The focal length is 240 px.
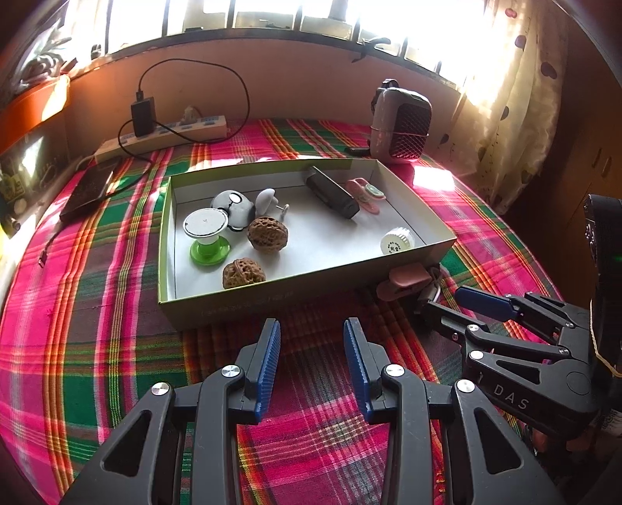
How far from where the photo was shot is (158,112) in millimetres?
349

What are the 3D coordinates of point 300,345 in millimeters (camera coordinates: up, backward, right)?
(-52, -146, -7)

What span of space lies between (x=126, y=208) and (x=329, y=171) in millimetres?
239

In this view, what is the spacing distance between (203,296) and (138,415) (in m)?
0.076

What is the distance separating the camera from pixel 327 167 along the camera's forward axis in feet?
0.840

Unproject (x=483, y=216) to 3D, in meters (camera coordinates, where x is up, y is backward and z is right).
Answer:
(0.079, -0.319, 0.286)

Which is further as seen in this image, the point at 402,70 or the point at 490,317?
the point at 402,70

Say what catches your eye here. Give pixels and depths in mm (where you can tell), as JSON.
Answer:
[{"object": "white cap", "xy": [397, 242], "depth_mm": 191}, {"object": "shallow open box", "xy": [296, 291], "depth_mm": 149}, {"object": "pink case", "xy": [404, 277], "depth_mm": 167}, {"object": "green-and-white spool", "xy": [206, 239], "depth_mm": 156}, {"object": "dark phone", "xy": [88, 190]}, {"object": "charger", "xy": [143, 117], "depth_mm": 275}]

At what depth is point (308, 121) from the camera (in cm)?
48.0

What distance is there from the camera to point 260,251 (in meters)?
0.190

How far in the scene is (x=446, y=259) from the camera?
0.737 feet

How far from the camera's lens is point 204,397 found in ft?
0.207

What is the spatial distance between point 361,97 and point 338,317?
1.817 feet

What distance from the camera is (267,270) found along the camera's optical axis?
0.180 metres

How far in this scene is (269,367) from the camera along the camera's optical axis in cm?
8.9

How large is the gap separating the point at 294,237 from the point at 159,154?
0.295m

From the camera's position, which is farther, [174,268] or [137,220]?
[137,220]

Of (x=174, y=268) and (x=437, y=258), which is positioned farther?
(x=437, y=258)
